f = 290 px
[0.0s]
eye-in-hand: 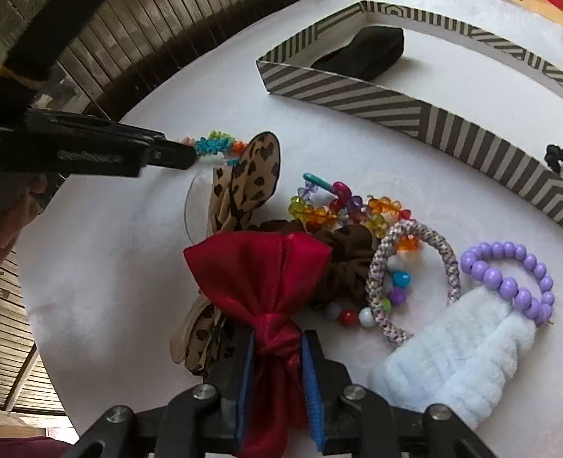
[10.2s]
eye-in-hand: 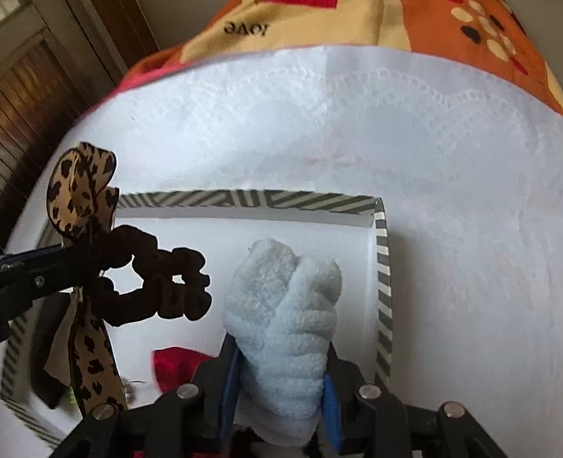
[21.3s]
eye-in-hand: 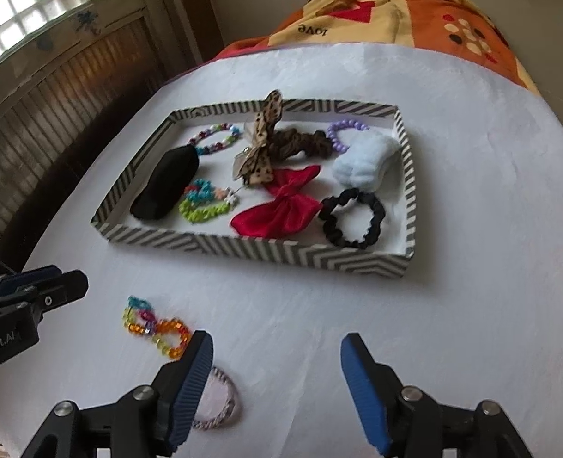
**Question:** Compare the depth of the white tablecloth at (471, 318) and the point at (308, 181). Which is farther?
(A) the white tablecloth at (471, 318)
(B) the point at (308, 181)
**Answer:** (B) the point at (308, 181)

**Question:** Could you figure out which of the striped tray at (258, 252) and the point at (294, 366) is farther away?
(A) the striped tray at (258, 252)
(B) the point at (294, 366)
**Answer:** (A) the striped tray at (258, 252)

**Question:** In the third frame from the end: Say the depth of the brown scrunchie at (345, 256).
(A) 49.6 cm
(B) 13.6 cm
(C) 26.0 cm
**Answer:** (B) 13.6 cm

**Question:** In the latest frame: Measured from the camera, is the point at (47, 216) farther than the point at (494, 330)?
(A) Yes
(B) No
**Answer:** (A) Yes

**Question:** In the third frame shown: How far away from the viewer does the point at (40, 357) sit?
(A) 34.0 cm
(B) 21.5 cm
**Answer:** (B) 21.5 cm

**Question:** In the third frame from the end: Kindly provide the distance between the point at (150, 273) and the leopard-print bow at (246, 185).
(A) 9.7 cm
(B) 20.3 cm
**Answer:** (A) 9.7 cm

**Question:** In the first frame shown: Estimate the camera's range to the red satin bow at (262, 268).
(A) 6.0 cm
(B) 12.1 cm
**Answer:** (B) 12.1 cm

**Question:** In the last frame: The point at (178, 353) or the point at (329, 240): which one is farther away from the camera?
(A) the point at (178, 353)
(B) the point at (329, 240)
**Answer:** (B) the point at (329, 240)

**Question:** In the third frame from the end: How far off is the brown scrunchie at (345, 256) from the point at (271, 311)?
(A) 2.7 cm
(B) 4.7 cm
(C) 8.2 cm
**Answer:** (B) 4.7 cm

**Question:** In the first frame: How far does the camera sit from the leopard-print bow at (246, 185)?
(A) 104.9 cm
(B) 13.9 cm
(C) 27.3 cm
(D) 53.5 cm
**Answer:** (B) 13.9 cm

